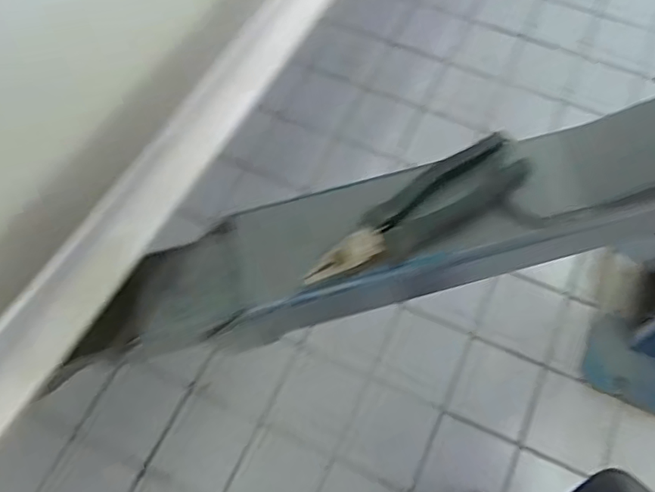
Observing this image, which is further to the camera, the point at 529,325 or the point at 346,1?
the point at 346,1

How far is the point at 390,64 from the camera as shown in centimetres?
192.4

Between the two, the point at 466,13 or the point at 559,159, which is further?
the point at 466,13

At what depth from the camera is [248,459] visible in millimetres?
1569

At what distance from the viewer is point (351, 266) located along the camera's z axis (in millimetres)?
451

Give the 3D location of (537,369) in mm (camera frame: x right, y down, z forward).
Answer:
(587, 345, 1485)

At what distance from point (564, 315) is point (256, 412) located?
90.9cm

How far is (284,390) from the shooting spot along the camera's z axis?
1604 millimetres

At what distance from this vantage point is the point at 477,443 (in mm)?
1476

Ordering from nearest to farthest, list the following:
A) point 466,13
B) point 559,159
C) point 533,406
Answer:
point 559,159 < point 533,406 < point 466,13

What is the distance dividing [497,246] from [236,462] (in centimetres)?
127.6

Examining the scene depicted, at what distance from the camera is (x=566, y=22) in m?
1.99

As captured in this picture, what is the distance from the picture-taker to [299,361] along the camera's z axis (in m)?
1.61

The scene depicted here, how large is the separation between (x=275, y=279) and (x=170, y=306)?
0.300ft

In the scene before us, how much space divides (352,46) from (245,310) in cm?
161.3

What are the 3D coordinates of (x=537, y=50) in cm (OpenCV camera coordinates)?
(72.6, -67.9, 177.6)

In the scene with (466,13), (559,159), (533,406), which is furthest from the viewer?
(466,13)

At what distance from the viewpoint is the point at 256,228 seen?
1.666 ft

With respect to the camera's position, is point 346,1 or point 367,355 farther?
point 346,1

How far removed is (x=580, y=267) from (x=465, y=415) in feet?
1.79

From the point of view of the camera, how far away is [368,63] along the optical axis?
1.93m

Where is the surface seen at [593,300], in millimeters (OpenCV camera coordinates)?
(770, 161, 1503)

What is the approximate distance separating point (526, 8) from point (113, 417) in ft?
6.46
